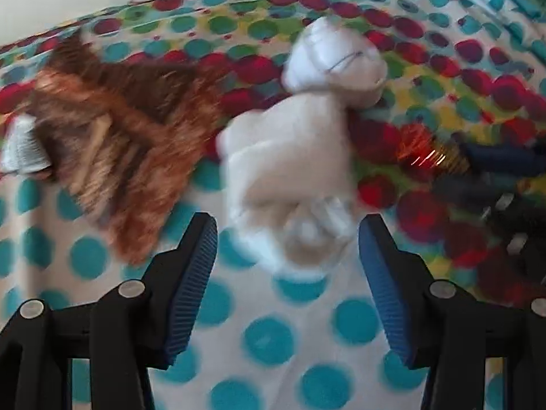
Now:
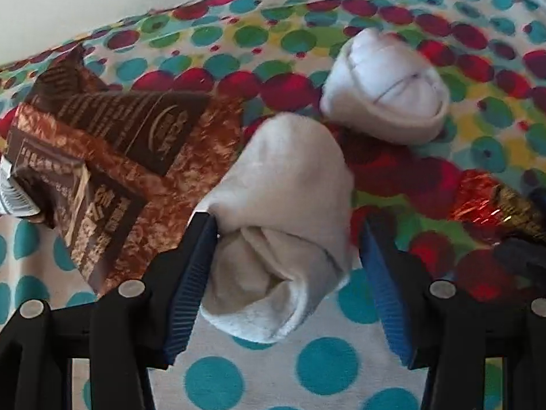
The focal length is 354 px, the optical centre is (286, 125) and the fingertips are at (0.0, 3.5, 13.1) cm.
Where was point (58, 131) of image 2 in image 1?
[82, 87]
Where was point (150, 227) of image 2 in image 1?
[153, 169]
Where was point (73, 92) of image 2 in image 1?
[85, 61]
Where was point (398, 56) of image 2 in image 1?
[346, 37]
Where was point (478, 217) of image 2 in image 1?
[415, 160]
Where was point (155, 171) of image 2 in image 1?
[158, 121]
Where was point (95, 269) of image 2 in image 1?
[107, 204]
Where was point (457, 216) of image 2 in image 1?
[398, 160]
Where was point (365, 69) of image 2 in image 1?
[319, 47]
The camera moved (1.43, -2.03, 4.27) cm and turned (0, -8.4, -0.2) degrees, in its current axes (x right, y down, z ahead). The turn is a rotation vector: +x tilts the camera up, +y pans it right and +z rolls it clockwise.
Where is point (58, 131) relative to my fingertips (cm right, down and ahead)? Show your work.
Same point in image 1: (82, 87)
Lens distortion: noticeable, but triangulation still works here
With the camera's turn undone = (82, 87) rotated by (0, 8.4, 0.2) degrees = (146, 89)
Shift in x = 146 - 58 = 88 px
Pixels from centre = 146 - 286 = -140 px
Depth = (focal length * move right - pixels from centre * move ahead) / shift = (354 * 1.43 - (-140) * 4.27) / 88 = (506.22 - (-597.8)) / 88 = 1104.02 / 88 = 12.5 cm
Right of the camera: about -9.5 cm
Down from the camera: about 0.2 cm
From the fingertips = (right, down, depth) - fingertips = (-9.5, 0.2, 12.5) - (0.0, 3.5, 13.1) = (-9.5, -3.3, -0.6) cm
Would the fingertips close on that exact spot? no
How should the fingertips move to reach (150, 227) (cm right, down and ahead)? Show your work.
Same point in image 1: (153, 169)
Lens distortion: too large to triangulate
Depth: about 13.7 cm
Right of the camera: about -5.7 cm
Down from the camera: about 4.3 cm
From the fingertips = (right, down, depth) - fingertips = (-5.7, 4.3, 13.7) - (0.0, 3.5, 13.1) = (-5.7, 0.8, 0.6) cm
Would the fingertips close on that exact spot? no
